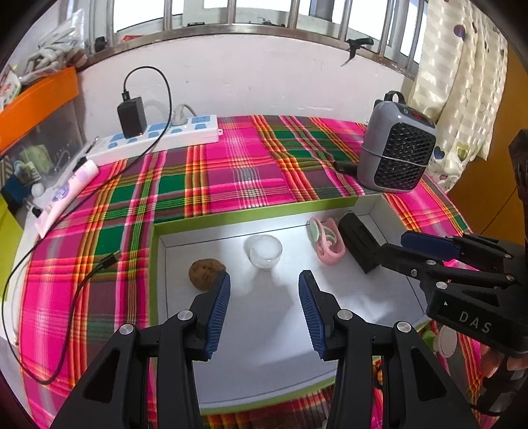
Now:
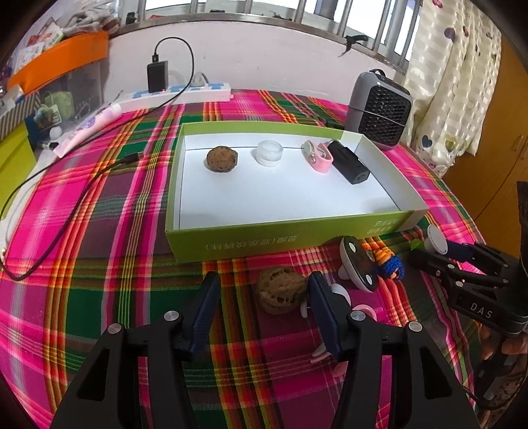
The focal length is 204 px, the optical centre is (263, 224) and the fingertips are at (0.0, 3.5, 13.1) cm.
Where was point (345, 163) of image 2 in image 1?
[361, 250]
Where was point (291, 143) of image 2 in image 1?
[293, 221]
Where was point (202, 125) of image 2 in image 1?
[179, 221]
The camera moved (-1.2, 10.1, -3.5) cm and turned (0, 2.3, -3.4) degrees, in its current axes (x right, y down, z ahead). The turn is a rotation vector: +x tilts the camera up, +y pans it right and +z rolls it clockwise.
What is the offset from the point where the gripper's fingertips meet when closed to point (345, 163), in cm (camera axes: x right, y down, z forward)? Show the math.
Match in image 1: (361, 250)
Lens distortion: too large to triangulate
Depth by eye ≈ 21.7 cm
Right of the camera ≈ 9.5 cm
Down from the camera ≈ -7.1 cm
Offset = (right, down, depth) - fingertips = (9.5, -7.1, 21.7) - (0.0, 3.5, 13.1) = (9.5, -10.6, 8.6) cm
Would closing now pinch that exact spot? no
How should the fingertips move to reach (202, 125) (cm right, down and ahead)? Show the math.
Match in image 1: (179, 221)
Lens distortion: too large to triangulate
Depth by eye ≈ 19.2 cm
Right of the camera ≈ -6.6 cm
Down from the camera ≈ -10.6 cm
Offset = (right, down, depth) - fingertips = (-6.6, -10.6, 19.2) - (0.0, 3.5, 13.1) = (-6.6, -14.1, 6.1) cm
Would closing now pinch that exact spot? no
